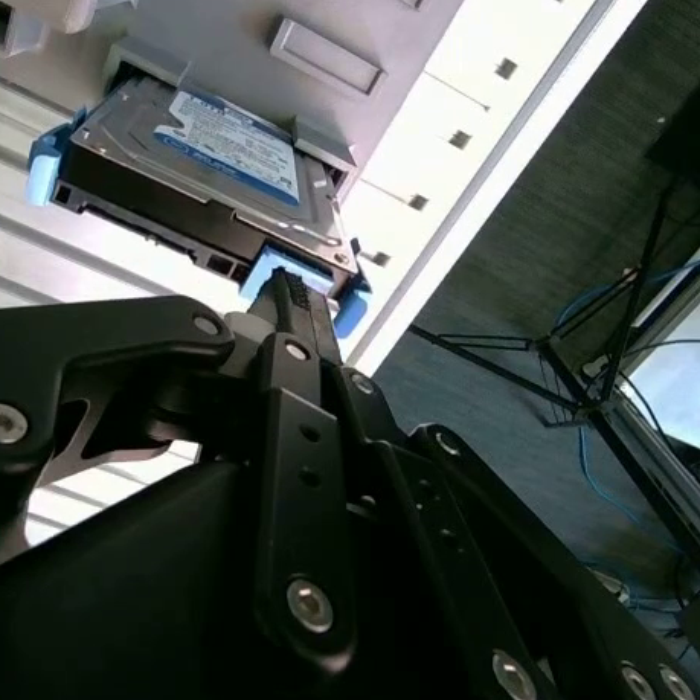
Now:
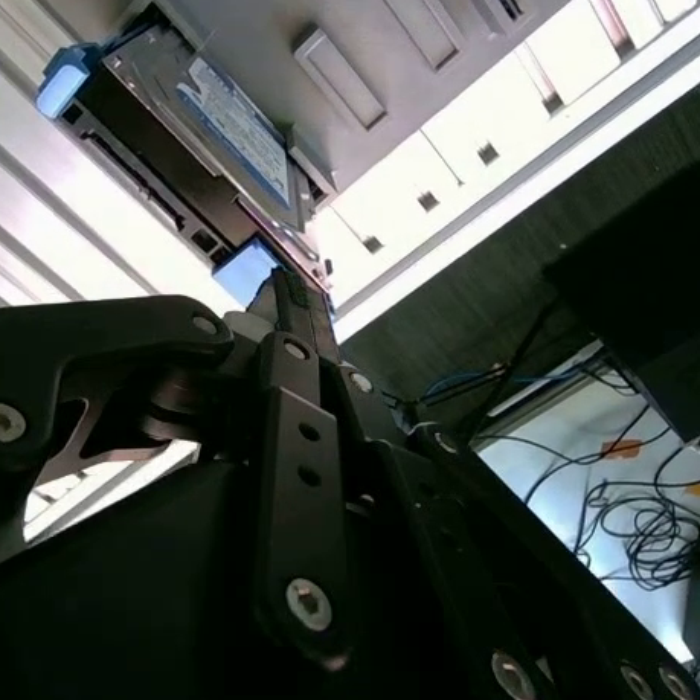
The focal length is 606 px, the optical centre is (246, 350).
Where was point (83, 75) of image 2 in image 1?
[55, 159]
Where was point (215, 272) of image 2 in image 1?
[241, 289]
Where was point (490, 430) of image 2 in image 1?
[642, 342]
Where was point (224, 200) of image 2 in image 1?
[225, 221]
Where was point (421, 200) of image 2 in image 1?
[453, 141]
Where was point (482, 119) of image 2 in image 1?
[488, 35]
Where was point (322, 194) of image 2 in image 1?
[342, 174]
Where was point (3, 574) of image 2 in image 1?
on the gripper
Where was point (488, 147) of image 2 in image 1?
[505, 61]
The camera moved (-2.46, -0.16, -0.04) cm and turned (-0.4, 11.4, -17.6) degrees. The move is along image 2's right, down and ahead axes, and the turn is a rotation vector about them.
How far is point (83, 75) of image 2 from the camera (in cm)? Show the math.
Same point in image 1: (55, 159)
Lens distortion: small
With the camera's turn undone = (55, 159) rotated by (0.4, -11.4, 17.6) degrees = (-11, 67)
Disparity in x = -11 − 83 = -94 px
Pixels from centre = -11 − 246 = -257 px
Depth = (focal length × move right − pixels from centre × move ahead) ÷ disparity = (606 × (-2.46) − (-257) × (-0.04)) ÷ (-94) = (-1490.76 − 10.28) ÷ (-94) = -1501.04 ÷ (-94) = 16.0 cm
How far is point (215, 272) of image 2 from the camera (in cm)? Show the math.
Same point in image 1: (241, 289)
Lens distortion: small
With the camera's turn undone = (241, 289) rotated by (0.4, -11.4, 17.6) degrees = (140, 266)
Disparity in x = 140 − 215 = -75 px
Pixels from centre = 140 − 246 = -106 px
Depth = (focal length × move right − pixels from centre × move ahead) ÷ disparity = (606 × (-2.46) − (-106) × (-0.04)) ÷ (-75) = (-1490.76 − 4.24) ÷ (-75) = -1495 ÷ (-75) = 19.9 cm
